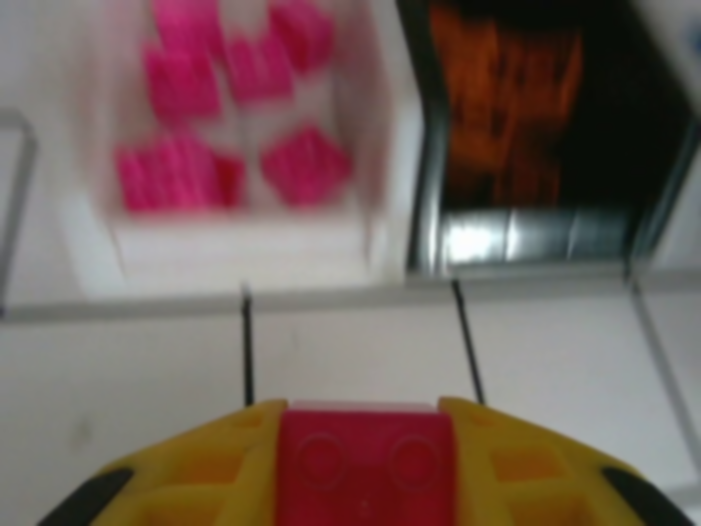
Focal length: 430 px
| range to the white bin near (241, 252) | 0.16 m |
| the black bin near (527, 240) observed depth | 0.18 m |
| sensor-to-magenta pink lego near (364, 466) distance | 0.07 m |
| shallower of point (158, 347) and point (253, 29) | point (158, 347) |
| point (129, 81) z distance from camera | 0.19 m |
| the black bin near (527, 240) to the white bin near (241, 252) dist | 0.12 m |
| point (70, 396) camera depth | 0.16 m |
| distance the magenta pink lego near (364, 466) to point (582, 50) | 0.24 m |
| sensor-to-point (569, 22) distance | 0.23 m |
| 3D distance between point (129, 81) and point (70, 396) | 0.13 m |
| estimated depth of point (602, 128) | 0.21 m |
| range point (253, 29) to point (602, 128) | 0.20 m |
